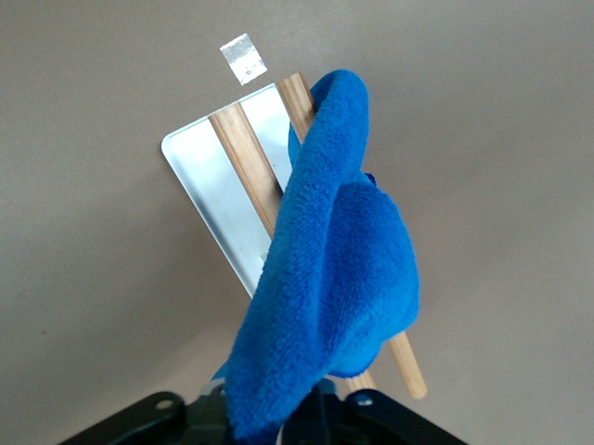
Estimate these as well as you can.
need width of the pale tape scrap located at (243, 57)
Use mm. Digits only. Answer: 23
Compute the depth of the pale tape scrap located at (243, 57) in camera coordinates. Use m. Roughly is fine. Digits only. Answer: 0.27
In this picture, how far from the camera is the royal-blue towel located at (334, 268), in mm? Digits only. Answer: 130
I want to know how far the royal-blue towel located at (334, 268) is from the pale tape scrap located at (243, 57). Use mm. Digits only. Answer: 205
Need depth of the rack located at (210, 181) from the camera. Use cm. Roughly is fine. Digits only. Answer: 28
